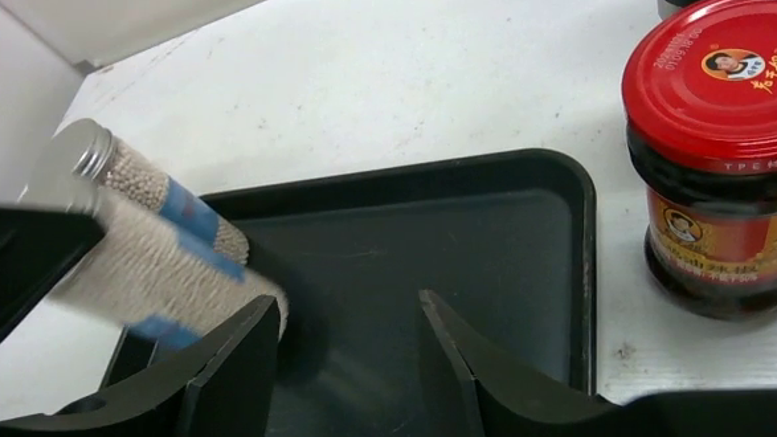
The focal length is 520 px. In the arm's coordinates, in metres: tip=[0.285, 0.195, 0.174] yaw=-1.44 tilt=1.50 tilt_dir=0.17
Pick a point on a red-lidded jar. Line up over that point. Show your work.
Red-lidded jar: pixel (703, 78)
Where the gripper would land: (505, 431)
Error right in the picture: about 0.110 m
Error up in the picture: about 0.055 m
Picture right, in the arm's axes = (cos(yaw), sin(yaw)) = (cos(-1.44), sin(-1.44)) = (0.130, -0.991)
Picture up, in the arm's axes = (-sin(yaw), cos(yaw)) = (0.991, 0.130)
Move = error right * picture right + error up * picture up = 0.110 * (0.130, -0.991) + 0.055 * (0.991, 0.130) = (0.069, -0.102) m
Goal = tip + move = (0.285, 0.195) + (0.069, -0.102) = (0.354, 0.093) m
Length of the move = sqrt(0.069^2 + (-0.102)^2) = 0.123 m
Already lined up (within 0.02 m)? 0.123 >= 0.02, so no
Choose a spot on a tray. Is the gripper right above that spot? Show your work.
Tray: pixel (491, 231)
Where the gripper would land: (505, 431)
Error right in the picture: about 0.012 m (measured in the arm's xy plane; from this camera angle, the point appears left of the landing spot)
Error up in the picture: about 0.117 m
Picture right, in the arm's axes = (cos(yaw), sin(yaw)) = (cos(-1.44), sin(-1.44)) = (0.130, -0.991)
Picture up, in the arm's axes = (-sin(yaw), cos(yaw)) = (0.991, 0.130)
Move = error right * picture right + error up * picture up = 0.012 * (0.130, -0.991) + 0.117 * (0.991, 0.130) = (0.118, 0.003) m
Goal = tip + move = (0.285, 0.195) + (0.118, 0.003) = (0.403, 0.198) m
Length of the move = sqrt(0.118^2 + 0.003^2) = 0.118 m
Lined up (within 0.02 m)? 0.118 >= 0.02, so no
